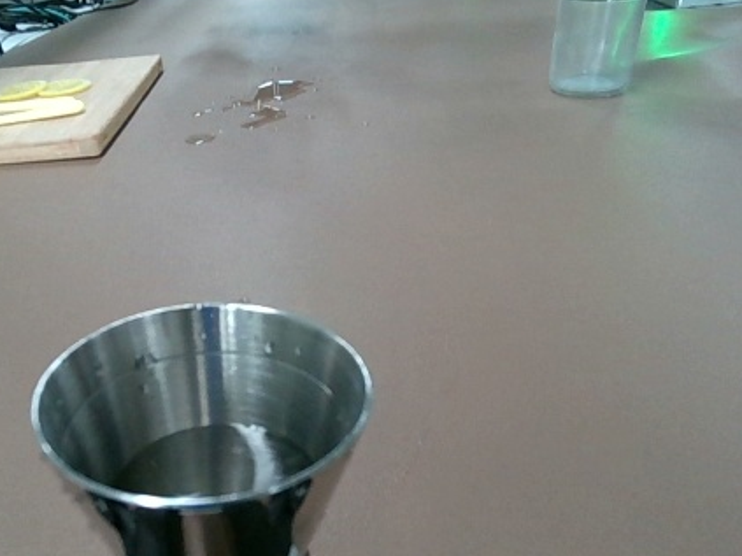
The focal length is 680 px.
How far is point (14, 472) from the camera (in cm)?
25.4
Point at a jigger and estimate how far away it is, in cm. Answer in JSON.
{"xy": [204, 423], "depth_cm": 12.6}
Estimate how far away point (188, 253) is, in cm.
40.6
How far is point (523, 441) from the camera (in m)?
0.253
